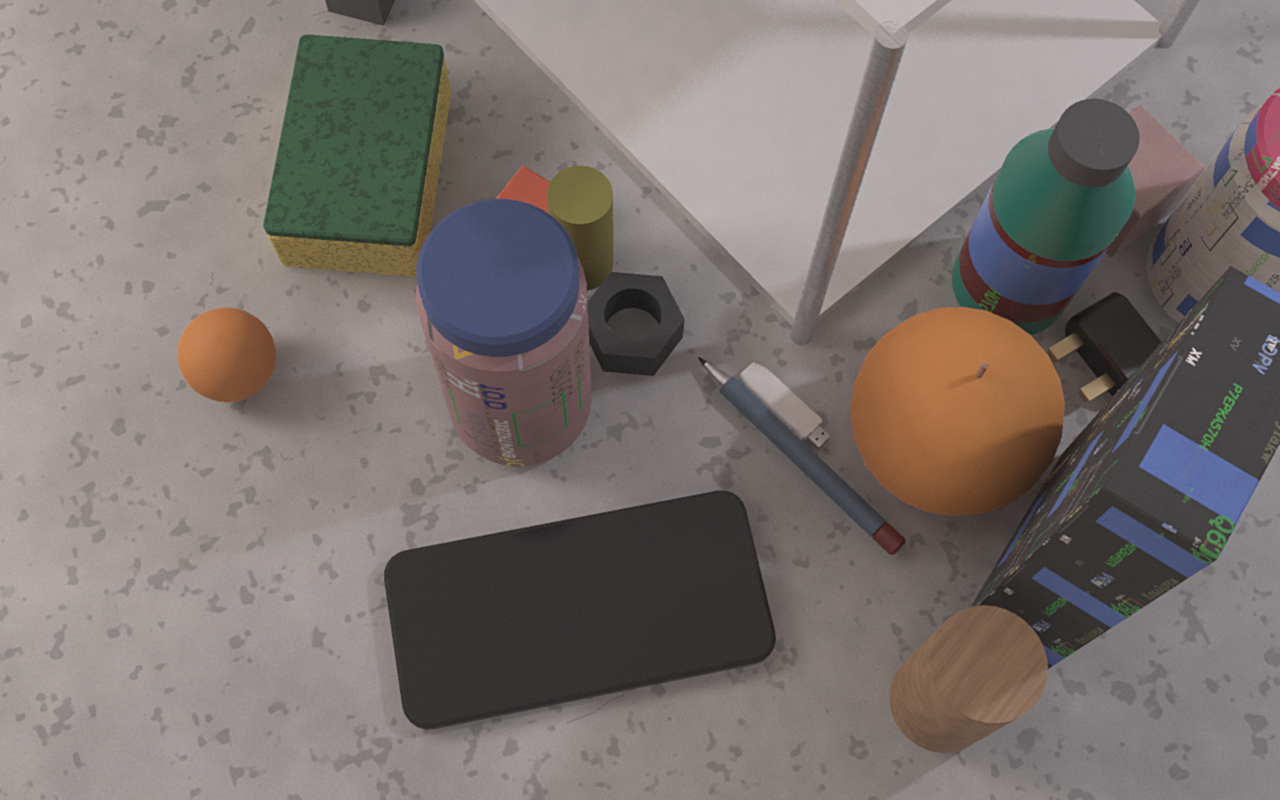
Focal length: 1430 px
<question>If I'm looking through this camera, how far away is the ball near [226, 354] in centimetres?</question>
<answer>58.2</answer>
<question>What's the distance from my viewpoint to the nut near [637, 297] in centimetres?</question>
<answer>62.2</answer>
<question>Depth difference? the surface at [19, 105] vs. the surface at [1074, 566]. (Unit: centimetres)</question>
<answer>19.3</answer>
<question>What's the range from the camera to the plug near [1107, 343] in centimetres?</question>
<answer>60.9</answer>
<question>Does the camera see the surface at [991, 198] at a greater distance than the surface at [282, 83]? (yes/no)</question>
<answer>No</answer>
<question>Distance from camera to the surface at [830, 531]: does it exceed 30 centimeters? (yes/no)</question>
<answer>Yes</answer>
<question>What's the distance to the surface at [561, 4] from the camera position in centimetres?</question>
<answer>68.1</answer>
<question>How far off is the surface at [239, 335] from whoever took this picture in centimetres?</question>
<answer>58.5</answer>
